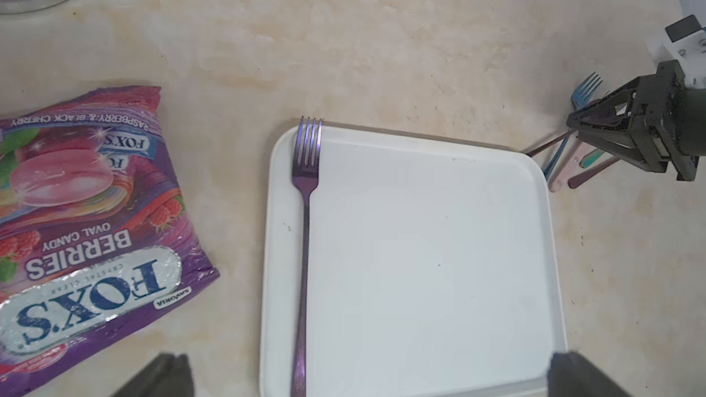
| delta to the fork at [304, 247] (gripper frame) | 1.6 inches to the left, 4.7 inches down and 7.0 inches forward |
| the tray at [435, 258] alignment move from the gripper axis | 3.0 inches to the right and 6.3 inches down |
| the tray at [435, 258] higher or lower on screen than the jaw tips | higher |
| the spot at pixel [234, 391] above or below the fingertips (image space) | below |
